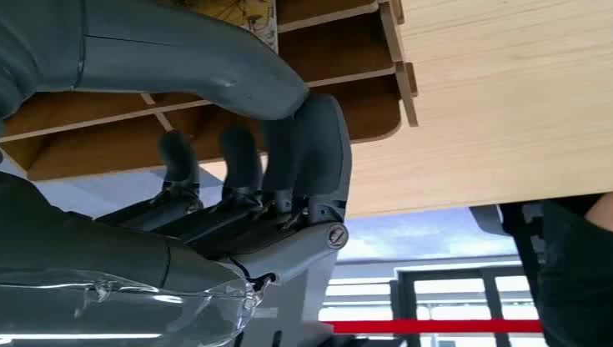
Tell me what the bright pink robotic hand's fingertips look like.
The robotic hand isn't bright pink; it is dark grey or black, with rounded fingertips.
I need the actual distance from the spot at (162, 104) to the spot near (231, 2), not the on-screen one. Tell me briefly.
About 2.4 inches, straight-line.
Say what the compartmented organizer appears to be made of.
Brown wood
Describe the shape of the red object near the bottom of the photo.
It is a long, thin, straight horizontal strip.
